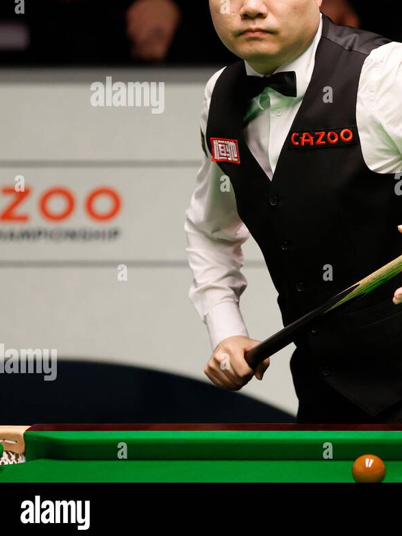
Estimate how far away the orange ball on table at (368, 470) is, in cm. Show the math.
Endpoints: (352, 469), (385, 469)
Actual size ≈ 5.3 cm
Size in pixels = 385 - 352 = 33 px
Focal length ≈ 1960 px
Depth = focal length * actual size / size in pixels = 1960 * 5.3 / 33 = 314.8 cm
